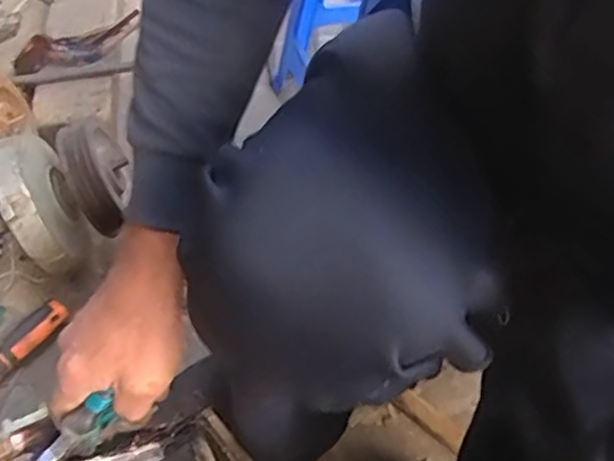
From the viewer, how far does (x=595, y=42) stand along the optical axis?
0.246m

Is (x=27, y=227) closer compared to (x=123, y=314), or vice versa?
(x=123, y=314)

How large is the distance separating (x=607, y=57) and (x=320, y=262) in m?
0.125

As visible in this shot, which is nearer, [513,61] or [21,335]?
[513,61]

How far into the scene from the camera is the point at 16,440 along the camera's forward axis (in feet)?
1.402

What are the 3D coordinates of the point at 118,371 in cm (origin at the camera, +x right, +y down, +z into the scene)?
(-11.8, 8.8, 40.3)

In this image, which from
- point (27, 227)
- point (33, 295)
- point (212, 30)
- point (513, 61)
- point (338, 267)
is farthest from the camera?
point (33, 295)

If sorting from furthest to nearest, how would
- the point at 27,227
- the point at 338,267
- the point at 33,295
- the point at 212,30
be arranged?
the point at 33,295, the point at 27,227, the point at 212,30, the point at 338,267

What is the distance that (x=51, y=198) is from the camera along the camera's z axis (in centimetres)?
61.1

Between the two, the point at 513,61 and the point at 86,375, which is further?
the point at 86,375

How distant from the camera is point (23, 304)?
0.687 meters

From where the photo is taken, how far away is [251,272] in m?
0.228

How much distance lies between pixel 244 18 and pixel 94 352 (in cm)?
22.4

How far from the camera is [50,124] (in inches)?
30.12

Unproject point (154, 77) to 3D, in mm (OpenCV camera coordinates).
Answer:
(-93, -93, 390)

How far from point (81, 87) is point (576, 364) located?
2.084ft

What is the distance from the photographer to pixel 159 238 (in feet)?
1.340

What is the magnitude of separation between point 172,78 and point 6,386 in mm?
406

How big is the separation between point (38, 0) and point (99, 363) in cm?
76.1

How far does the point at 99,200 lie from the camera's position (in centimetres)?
65.3

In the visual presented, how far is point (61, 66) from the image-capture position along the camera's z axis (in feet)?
2.659

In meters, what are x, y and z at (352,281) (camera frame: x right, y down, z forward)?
(0.015, 0.017, 0.232)
